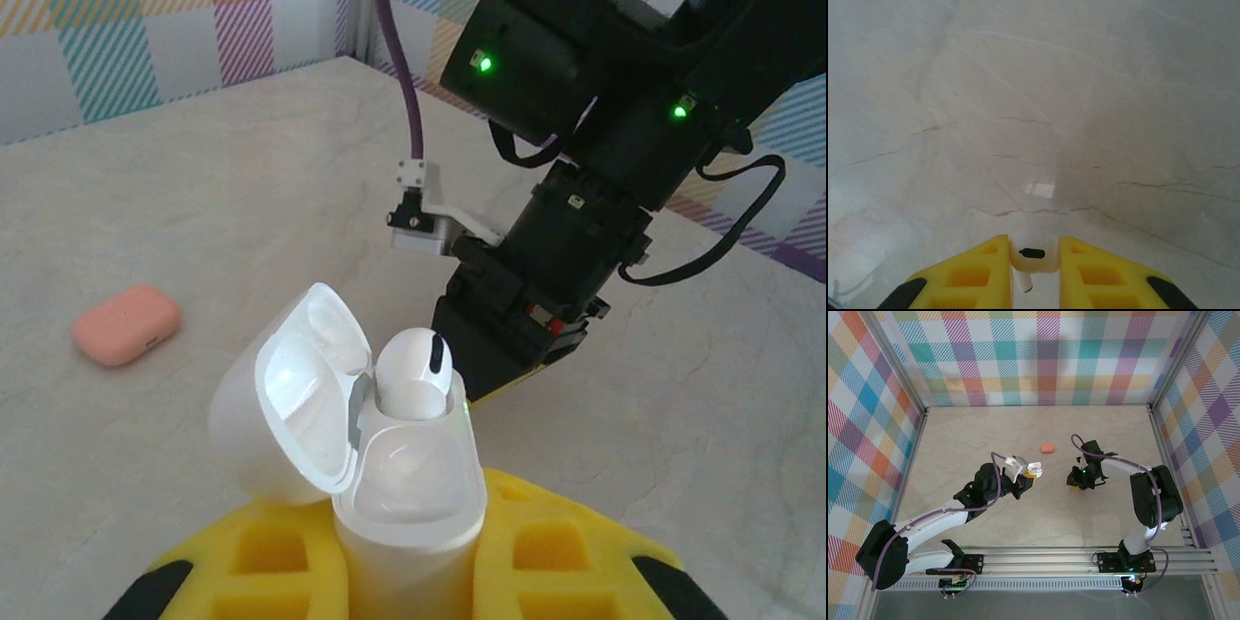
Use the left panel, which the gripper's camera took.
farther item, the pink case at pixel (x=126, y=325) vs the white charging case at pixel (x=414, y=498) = pink case
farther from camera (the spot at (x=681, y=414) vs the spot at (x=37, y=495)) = spot at (x=681, y=414)
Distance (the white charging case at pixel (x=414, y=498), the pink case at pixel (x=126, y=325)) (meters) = 0.303
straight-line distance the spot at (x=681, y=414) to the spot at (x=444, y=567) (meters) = 0.360
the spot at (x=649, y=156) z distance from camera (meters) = 0.225
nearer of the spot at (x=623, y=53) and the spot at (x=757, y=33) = spot at (x=757, y=33)
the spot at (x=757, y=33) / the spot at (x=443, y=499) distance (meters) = 0.203
